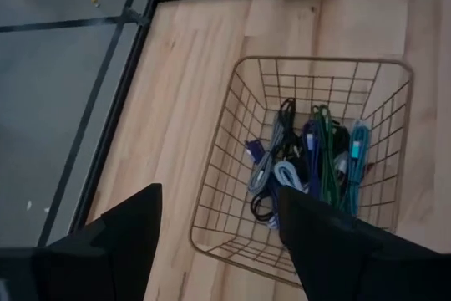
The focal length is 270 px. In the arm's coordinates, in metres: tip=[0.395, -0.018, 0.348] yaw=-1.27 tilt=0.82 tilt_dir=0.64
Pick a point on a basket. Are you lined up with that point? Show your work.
Basket: pixel (362, 86)
Spot straight below the gripper: (285, 253)
Gap right in the image ≈ 0.157 m
Gap up in the image ≈ 0.256 m
Image right, in the arm's axes = (cos(yaw), sin(yaw)) = (cos(-1.27), sin(-1.27)) = (0.296, -0.955)
Image up, in the arm's axes = (-sin(yaw), cos(yaw)) = (0.955, 0.296)
Move = gap right · image right + gap up · image up = 0.157 · (0.296, -0.955) + 0.256 · (0.955, 0.296) = (0.291, -0.074) m
Target = tip + move = (0.395, -0.018) + (0.291, -0.074) = (0.686, -0.092) m
Distance to move = √(0.291² + (-0.074)²) = 0.300 m
Lined up (within 0.02 m)? 0.300 ≥ 0.02, so no
